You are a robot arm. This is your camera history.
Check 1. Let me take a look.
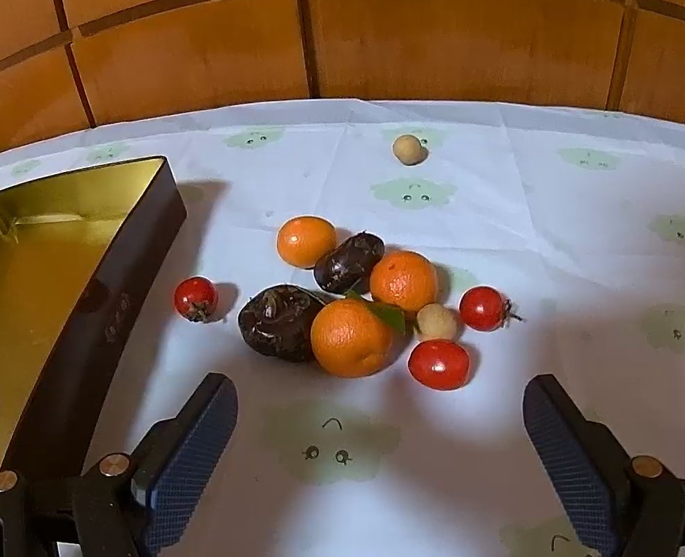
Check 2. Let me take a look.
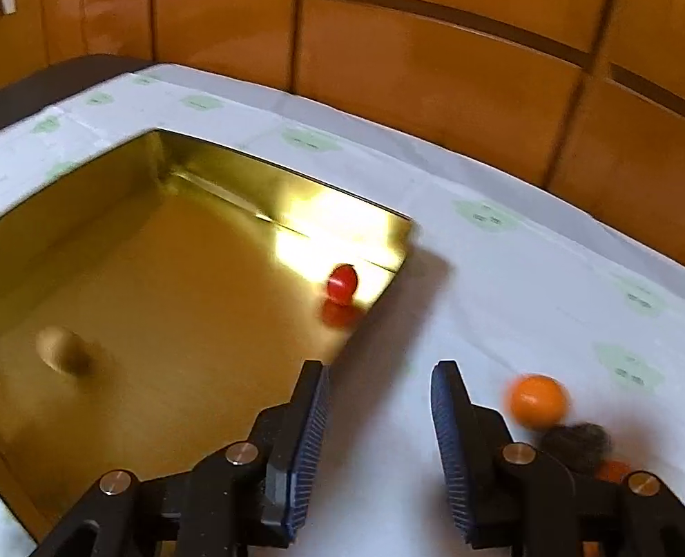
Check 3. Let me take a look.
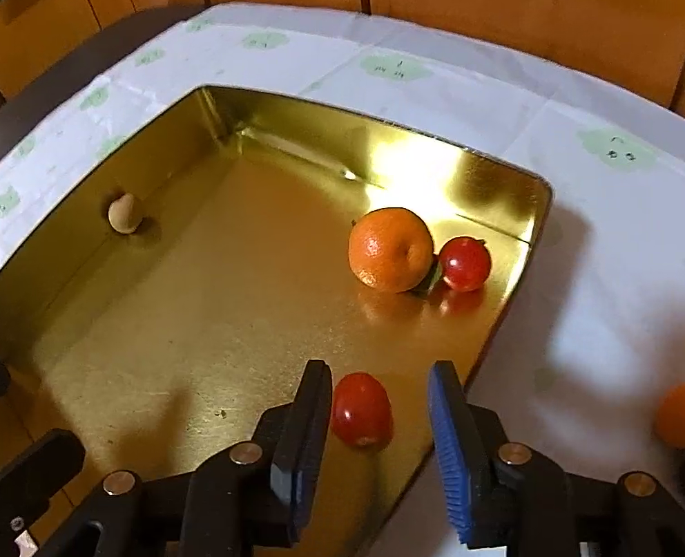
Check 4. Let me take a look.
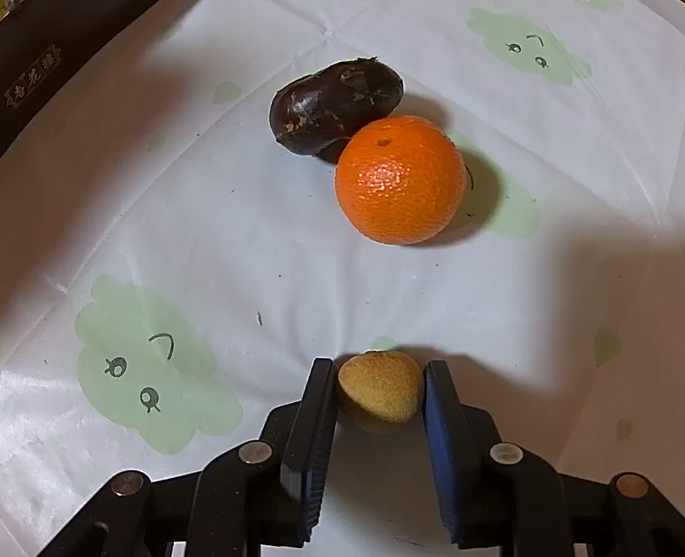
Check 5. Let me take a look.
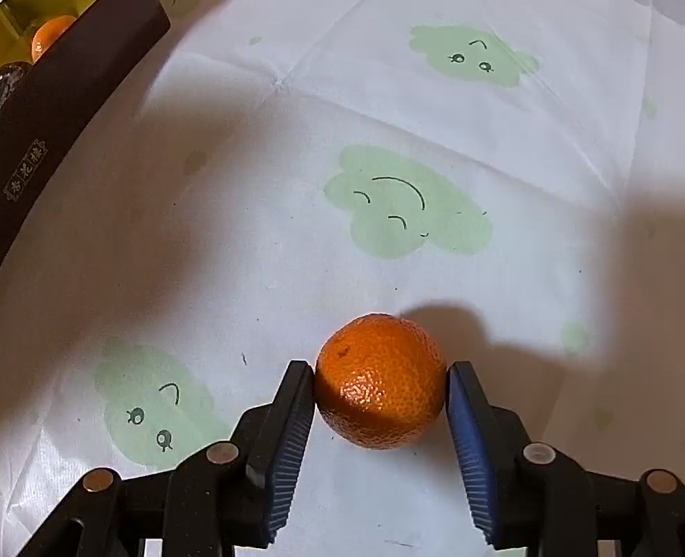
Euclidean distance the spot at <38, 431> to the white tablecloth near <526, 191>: 23.7 cm.
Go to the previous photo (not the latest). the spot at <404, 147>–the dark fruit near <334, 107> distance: 2.7 cm.
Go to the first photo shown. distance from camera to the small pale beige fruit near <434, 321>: 22.3 cm.
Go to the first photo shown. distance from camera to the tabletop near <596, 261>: 26.7 cm.
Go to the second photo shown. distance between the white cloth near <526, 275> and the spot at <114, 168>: 37.6 cm.
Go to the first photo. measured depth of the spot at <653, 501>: 5.4 cm.
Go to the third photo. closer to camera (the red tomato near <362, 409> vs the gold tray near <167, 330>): The red tomato.
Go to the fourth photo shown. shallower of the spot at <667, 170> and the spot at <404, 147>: The spot at <404, 147>.
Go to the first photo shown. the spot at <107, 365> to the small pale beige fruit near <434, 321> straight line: 19.4 cm.
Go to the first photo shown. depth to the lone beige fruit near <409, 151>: 36.3 cm.
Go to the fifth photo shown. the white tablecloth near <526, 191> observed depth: 15.8 cm.
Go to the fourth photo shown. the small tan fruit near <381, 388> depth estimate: 10.8 cm.
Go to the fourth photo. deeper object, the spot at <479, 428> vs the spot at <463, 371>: The spot at <463, 371>.
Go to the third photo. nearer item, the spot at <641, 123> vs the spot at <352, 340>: The spot at <352, 340>.
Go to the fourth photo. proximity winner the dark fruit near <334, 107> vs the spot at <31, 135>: The dark fruit near <334, 107>.
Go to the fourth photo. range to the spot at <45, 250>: 13.7 cm.
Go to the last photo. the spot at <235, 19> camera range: 22.0 cm.
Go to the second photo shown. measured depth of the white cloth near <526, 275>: 33.1 cm.
